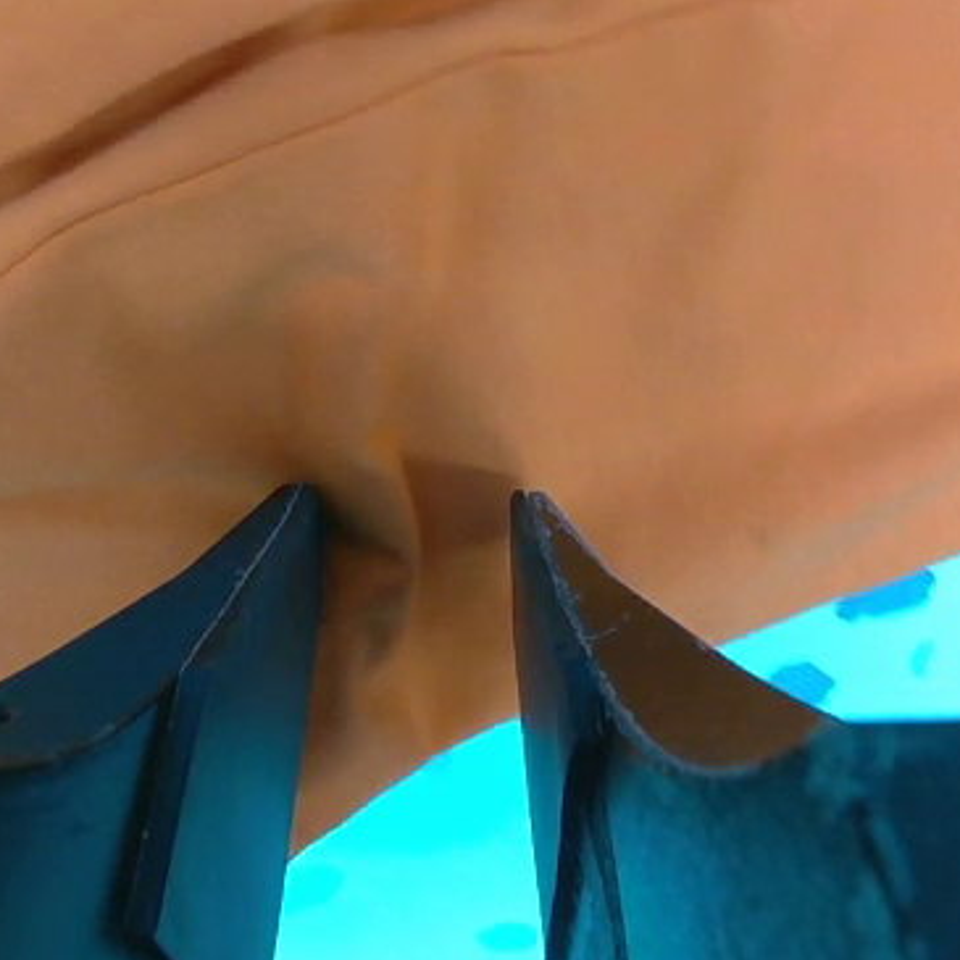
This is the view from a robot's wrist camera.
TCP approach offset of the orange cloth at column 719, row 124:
3.8 cm
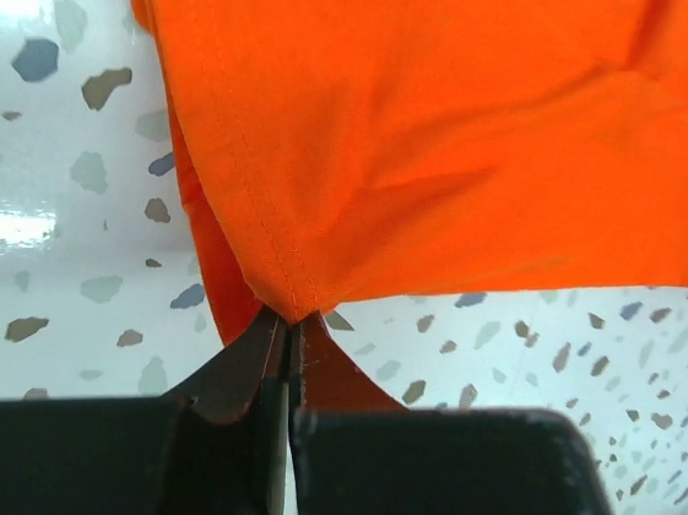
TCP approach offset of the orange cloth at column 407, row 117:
9.2 cm
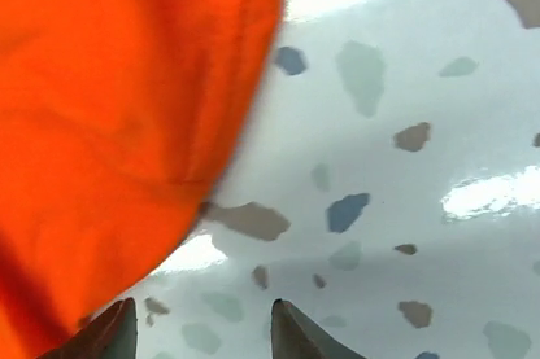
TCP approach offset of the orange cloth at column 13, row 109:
7.4 cm
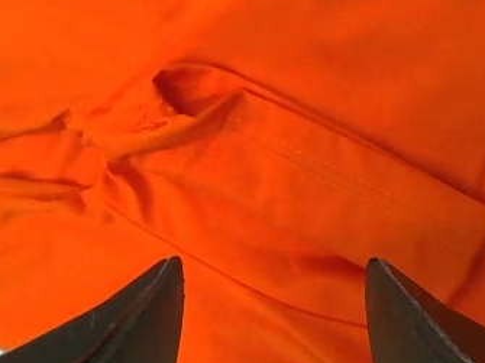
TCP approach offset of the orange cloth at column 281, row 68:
9.4 cm
